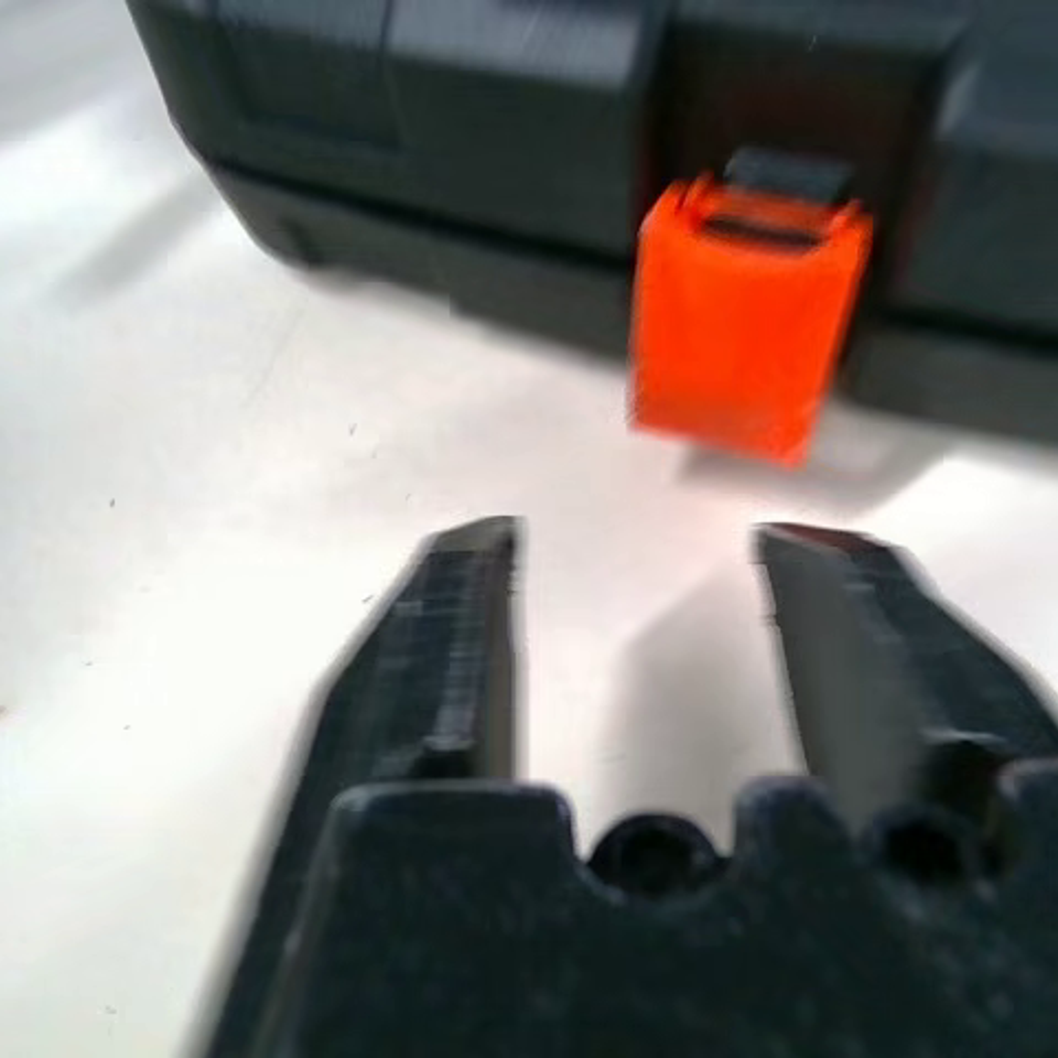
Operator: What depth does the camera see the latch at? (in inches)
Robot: 4.3
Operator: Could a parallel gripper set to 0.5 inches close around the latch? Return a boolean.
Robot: false
